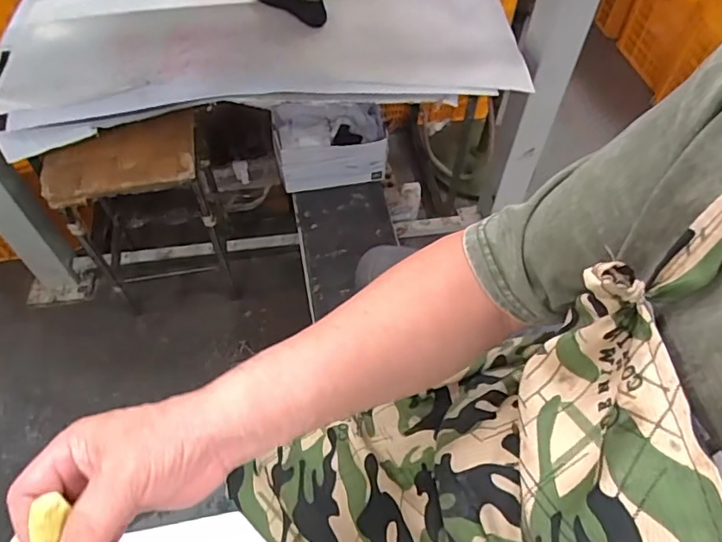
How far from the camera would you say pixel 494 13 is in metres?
1.258

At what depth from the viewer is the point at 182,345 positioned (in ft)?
5.268

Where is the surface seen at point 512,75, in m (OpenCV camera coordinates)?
(0.340, -0.441, 1.204)

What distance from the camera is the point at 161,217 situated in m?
1.538

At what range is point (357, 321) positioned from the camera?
379 millimetres

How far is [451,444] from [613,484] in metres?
0.255

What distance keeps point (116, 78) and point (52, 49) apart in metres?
0.256

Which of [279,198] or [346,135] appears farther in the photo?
[279,198]

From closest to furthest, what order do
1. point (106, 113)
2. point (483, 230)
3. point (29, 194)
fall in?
point (483, 230) → point (106, 113) → point (29, 194)

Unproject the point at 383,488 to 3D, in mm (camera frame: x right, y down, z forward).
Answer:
(20, 207, 507)

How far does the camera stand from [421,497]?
496 mm

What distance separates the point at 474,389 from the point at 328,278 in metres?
0.810

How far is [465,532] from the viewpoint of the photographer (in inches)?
17.14

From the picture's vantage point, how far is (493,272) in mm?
390

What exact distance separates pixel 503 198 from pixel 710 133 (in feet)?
4.428

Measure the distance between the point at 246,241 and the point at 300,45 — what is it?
2.195 feet

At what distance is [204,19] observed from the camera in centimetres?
124.2

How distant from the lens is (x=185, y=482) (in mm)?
317

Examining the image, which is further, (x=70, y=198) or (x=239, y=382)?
(x=70, y=198)

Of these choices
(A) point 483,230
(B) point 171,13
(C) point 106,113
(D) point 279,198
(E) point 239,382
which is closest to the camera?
(E) point 239,382

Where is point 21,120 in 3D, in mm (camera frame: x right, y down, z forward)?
(-726, -321, 1110)

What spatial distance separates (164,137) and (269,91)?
0.966 feet

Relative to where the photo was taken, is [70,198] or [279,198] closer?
[70,198]
